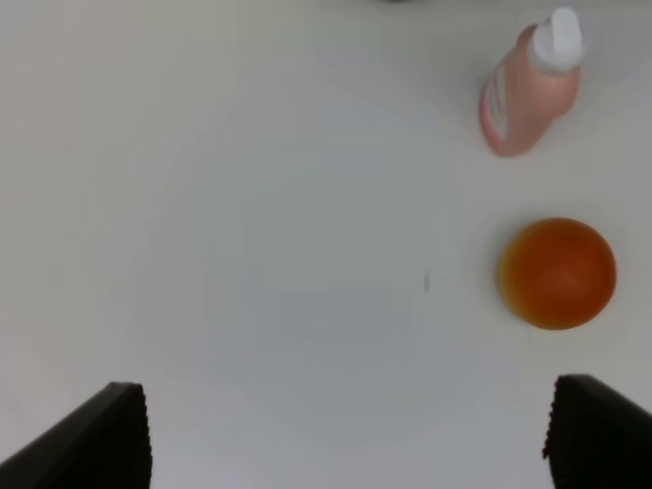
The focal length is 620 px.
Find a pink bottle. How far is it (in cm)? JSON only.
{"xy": [529, 90], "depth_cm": 33.9}
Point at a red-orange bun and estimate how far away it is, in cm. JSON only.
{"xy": [555, 274], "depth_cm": 36.2}
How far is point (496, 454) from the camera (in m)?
0.402
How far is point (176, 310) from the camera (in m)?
0.426
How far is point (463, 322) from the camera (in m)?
0.415
